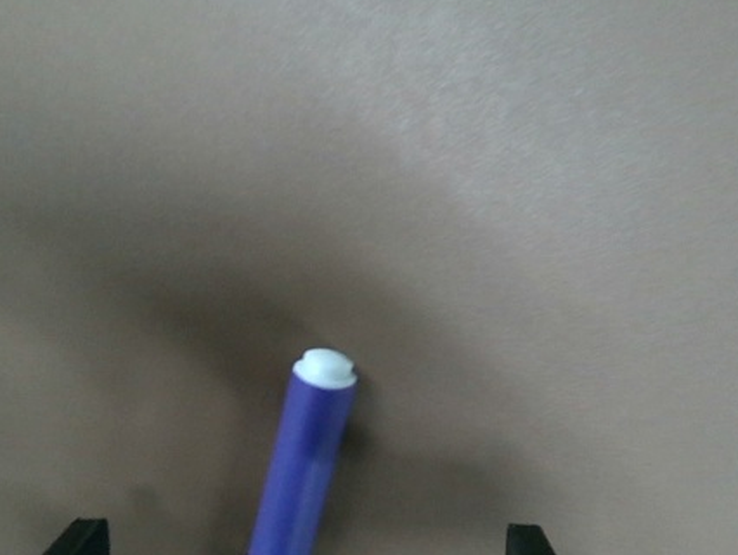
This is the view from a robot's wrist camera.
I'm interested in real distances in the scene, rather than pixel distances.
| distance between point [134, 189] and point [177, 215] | 1 centimeter |
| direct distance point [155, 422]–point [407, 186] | 9 centimeters |
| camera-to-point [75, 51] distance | 15 centimeters |
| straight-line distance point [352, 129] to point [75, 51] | 6 centimeters |
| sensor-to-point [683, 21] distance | 15 centimeters |
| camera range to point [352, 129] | 15 centimeters |
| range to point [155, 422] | 17 centimeters |
